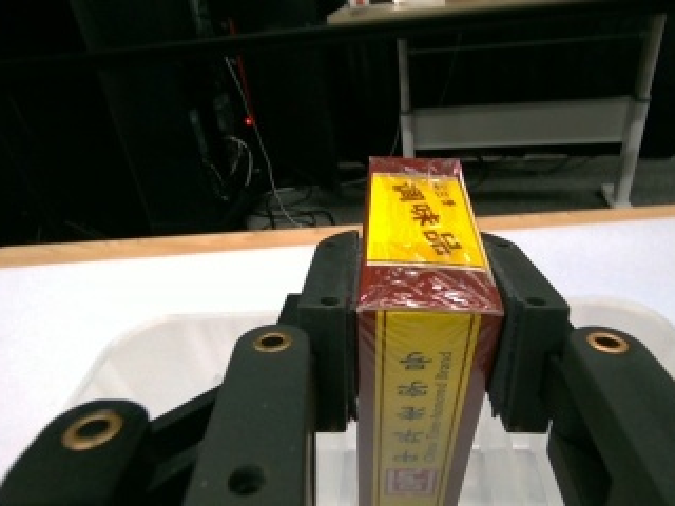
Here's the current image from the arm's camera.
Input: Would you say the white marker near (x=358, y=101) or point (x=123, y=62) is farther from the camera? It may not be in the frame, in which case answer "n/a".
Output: n/a
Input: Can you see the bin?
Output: yep
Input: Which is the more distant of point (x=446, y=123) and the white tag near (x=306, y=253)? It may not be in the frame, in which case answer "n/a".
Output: n/a
